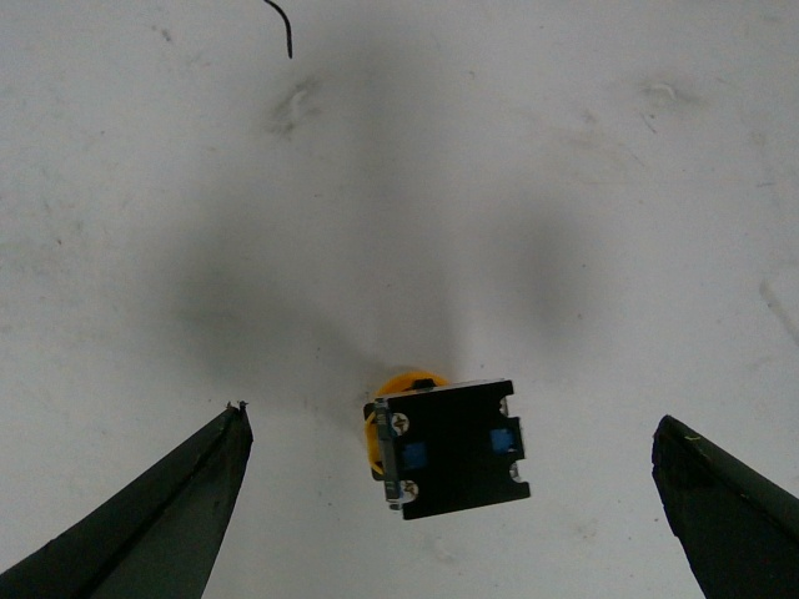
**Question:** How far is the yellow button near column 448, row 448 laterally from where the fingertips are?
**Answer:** right: 0.3cm

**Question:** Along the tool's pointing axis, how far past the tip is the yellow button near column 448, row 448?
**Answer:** 1.0cm

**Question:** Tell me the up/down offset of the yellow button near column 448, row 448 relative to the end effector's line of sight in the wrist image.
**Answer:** down: 2.1cm

